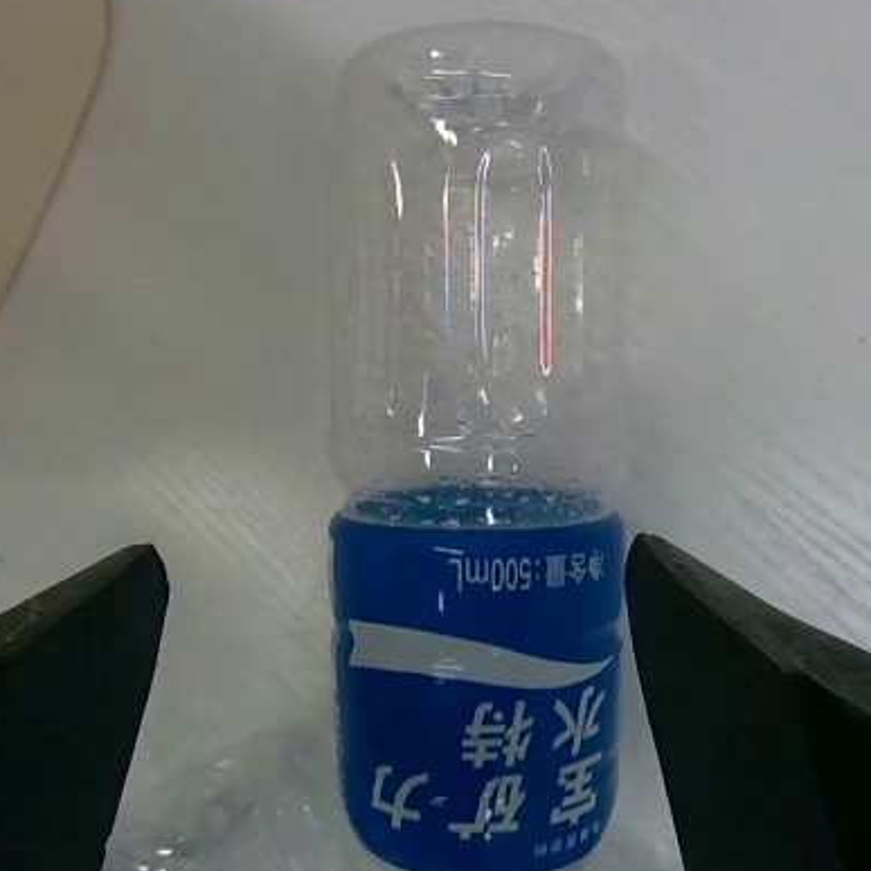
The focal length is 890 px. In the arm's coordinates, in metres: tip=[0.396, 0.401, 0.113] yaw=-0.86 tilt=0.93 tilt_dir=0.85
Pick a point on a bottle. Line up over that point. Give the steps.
Bottle: at (478, 390)
Going straight down, the gripper lands at: (416, 549)
Error right in the image ≈ 0.004 m
Error up in the image ≈ 0.036 m
Image right, in the arm's axes = (cos(yaw), sin(yaw)) = (cos(-0.86), sin(-0.86)) = (0.652, -0.758)
Image up, in the arm's axes = (-sin(yaw), cos(yaw)) = (0.758, 0.652)
Move = error right × image right + error up × image up = 0.004 × (0.652, -0.758) + 0.036 × (0.758, 0.652) = (0.030, 0.020) m
New position = tip + move = (0.396, 0.401) + (0.030, 0.020) = (0.426, 0.421) m
Length of the move = √(0.030² + 0.020²) = 0.036 m
Lined up before the move (within 0.02 m)? 0.036 ≥ 0.02, so no
